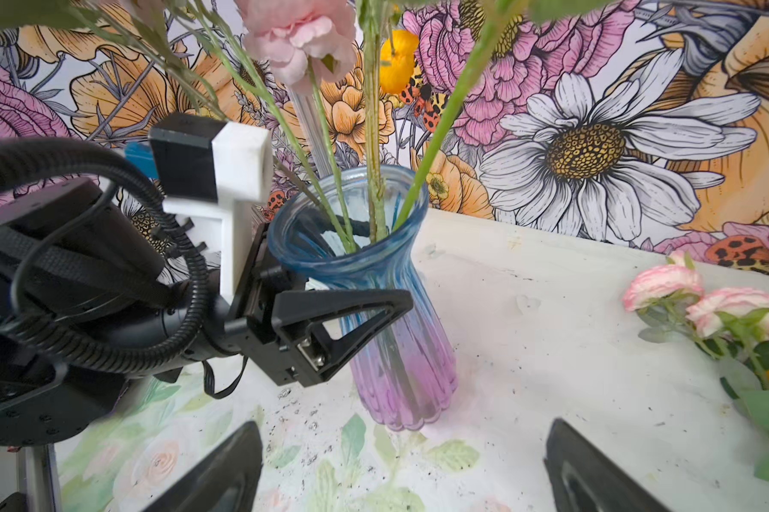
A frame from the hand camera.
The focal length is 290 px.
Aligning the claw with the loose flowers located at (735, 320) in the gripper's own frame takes 33.8 cm right and 8.3 cm down.
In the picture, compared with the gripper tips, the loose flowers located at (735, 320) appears higher.
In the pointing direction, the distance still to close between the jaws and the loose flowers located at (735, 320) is 17.4 cm.
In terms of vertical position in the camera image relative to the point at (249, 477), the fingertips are further up.
